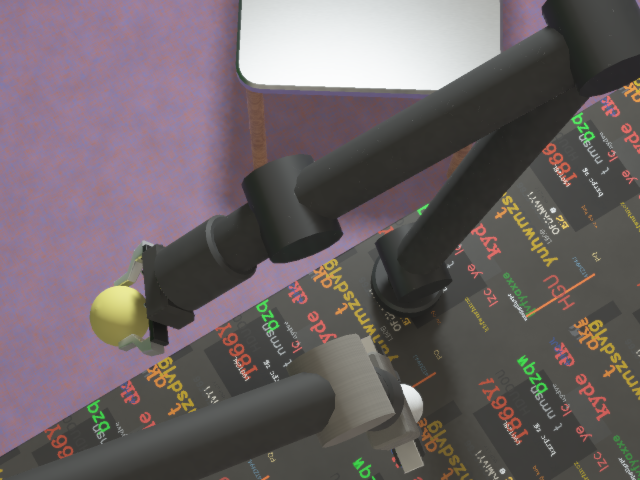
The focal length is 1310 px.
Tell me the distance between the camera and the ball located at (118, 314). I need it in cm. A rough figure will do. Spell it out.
One hundred nineteen centimetres

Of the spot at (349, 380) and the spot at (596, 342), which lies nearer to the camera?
The spot at (349, 380)

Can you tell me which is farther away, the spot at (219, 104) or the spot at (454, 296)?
The spot at (219, 104)

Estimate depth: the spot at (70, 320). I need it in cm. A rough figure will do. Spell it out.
Two hundred forty-eight centimetres

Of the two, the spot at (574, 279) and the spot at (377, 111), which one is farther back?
The spot at (377, 111)

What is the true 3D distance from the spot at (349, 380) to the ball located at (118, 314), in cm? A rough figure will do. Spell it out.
Thirty-six centimetres

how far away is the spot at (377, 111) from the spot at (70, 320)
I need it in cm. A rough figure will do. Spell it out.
Seventy-three centimetres

